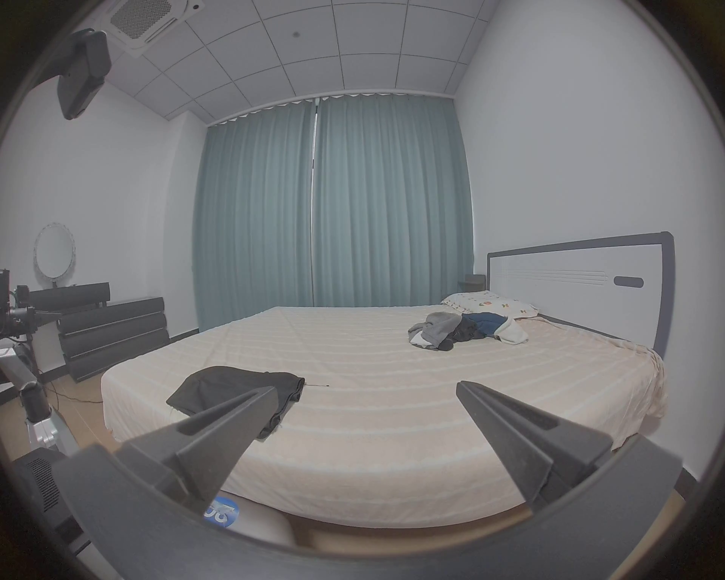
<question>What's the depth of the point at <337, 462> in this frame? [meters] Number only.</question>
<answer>0.263</answer>
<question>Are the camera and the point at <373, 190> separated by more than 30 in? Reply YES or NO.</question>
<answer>YES</answer>
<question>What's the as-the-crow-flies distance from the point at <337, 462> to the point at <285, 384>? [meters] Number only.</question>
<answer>0.257</answer>
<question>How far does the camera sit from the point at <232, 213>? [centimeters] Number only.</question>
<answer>193.5</answer>
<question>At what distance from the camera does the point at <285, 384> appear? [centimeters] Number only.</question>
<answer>46.0</answer>
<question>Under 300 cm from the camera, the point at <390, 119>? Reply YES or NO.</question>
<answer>YES</answer>
